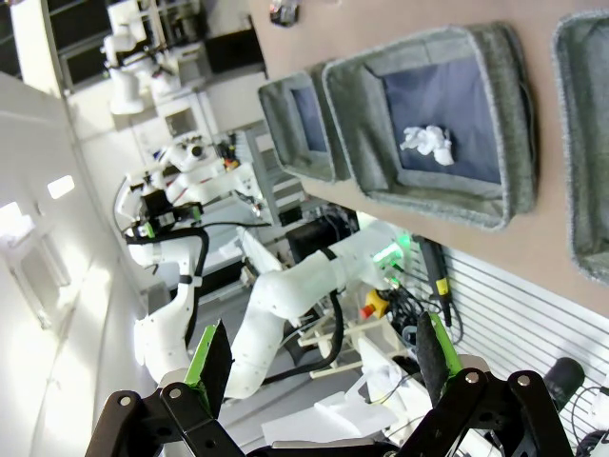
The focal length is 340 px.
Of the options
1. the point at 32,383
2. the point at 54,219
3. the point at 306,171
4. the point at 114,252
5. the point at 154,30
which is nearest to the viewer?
the point at 306,171

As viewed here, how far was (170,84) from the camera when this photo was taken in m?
2.194

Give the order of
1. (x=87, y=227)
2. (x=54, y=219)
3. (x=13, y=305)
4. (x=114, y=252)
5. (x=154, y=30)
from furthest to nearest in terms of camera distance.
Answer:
(x=114, y=252)
(x=87, y=227)
(x=154, y=30)
(x=54, y=219)
(x=13, y=305)

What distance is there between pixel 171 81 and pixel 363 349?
2.140 meters

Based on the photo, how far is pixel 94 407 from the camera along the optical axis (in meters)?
2.334

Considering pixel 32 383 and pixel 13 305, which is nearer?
pixel 32 383

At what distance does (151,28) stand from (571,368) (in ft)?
17.162

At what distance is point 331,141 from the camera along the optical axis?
59.8 centimetres

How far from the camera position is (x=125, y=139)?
18.054 feet

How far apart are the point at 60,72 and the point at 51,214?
337.0 centimetres

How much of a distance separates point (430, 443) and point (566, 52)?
0.911 feet

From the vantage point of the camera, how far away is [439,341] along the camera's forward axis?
0.117m

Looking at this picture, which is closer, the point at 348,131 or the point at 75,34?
the point at 348,131

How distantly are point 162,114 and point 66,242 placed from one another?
10.181ft

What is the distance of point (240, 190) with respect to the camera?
208.1 cm

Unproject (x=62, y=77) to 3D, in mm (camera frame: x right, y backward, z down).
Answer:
(-4413, -4784, -2914)

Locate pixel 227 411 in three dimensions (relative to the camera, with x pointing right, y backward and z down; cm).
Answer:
(-86.5, -356.5, 197.8)

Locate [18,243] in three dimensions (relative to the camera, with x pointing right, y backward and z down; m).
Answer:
(-2.434, -2.258, 0.050)

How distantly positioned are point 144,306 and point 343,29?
20.195 feet

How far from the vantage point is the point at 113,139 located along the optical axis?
5.440 m

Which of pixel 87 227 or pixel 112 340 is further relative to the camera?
pixel 87 227

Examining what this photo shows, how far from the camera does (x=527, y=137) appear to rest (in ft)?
0.964

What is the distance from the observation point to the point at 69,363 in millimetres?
2335
